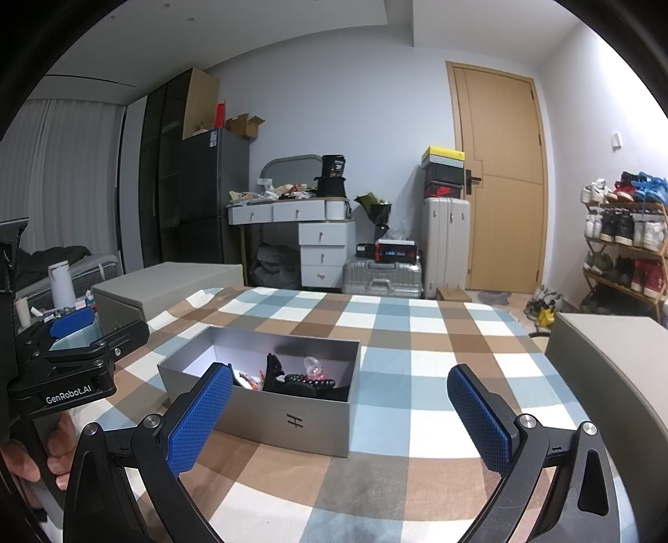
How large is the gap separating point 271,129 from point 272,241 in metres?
1.08

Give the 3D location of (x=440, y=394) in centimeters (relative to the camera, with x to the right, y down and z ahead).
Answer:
(11.0, 11.5, 25.4)

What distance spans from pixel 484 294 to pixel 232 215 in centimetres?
216.1

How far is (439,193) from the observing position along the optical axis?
5.113 feet

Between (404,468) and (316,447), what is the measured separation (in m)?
0.07

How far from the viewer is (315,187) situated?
2038 millimetres

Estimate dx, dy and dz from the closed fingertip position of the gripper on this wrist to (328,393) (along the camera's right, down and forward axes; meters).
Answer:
(-0.014, 0.067, 0.115)

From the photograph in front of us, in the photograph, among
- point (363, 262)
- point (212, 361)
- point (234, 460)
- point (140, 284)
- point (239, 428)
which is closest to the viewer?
point (234, 460)

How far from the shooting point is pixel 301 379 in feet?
0.79

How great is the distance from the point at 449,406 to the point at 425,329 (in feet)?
0.63

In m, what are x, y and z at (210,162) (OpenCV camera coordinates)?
(-1.066, -1.041, 1.712)

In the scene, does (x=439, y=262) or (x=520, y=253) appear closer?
(x=439, y=262)

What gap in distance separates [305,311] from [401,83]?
2248 mm

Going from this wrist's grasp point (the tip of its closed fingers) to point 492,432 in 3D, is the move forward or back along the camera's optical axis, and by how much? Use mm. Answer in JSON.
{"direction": "back", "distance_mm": 66}

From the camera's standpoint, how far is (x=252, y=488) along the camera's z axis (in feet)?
0.47

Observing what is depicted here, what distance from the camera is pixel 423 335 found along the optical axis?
397 mm

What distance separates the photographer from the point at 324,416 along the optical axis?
169mm

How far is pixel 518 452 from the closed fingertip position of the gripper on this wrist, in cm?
9.4

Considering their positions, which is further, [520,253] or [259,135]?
[259,135]

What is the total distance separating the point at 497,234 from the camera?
186.8cm

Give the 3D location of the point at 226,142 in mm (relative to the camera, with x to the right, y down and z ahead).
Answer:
(-959, -1233, 1741)

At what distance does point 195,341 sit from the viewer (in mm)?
248

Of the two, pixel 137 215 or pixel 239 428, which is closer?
pixel 239 428

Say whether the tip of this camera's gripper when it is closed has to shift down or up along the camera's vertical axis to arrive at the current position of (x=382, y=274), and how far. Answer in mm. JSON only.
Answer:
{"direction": "up", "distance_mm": 129}

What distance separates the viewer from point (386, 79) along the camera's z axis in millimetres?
1669

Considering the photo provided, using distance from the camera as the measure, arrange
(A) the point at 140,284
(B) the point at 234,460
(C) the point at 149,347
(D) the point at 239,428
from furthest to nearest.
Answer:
(A) the point at 140,284 → (C) the point at 149,347 → (D) the point at 239,428 → (B) the point at 234,460

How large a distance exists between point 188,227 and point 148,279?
66.04 inches
